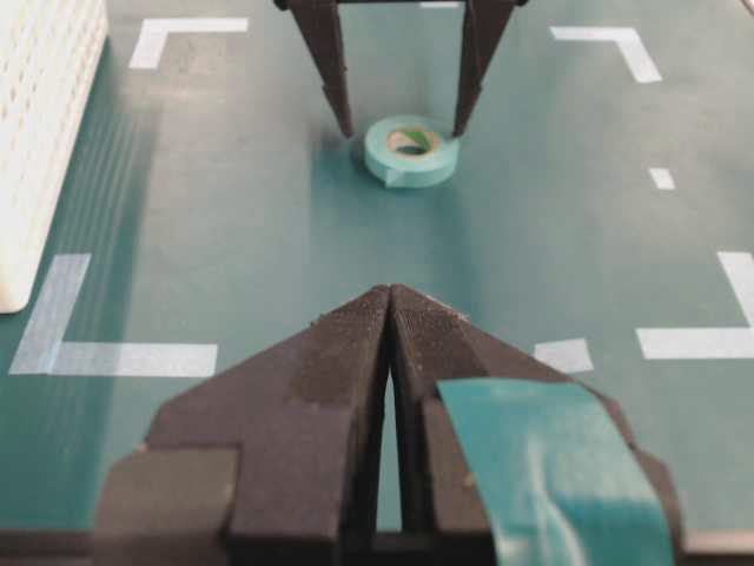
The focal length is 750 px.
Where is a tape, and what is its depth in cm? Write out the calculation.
Position in the image: (412, 150)
Edges: (365, 151), (457, 151)
Apparent size = 457 − 365 = 92 px
Physical size ≈ 5.2 cm
Distance = focal length × physical size / apparent size = 750 × 5.2 / 92 = 42.4 cm
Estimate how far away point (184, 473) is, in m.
0.074
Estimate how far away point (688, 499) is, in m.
0.294
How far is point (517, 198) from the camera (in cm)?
41.1
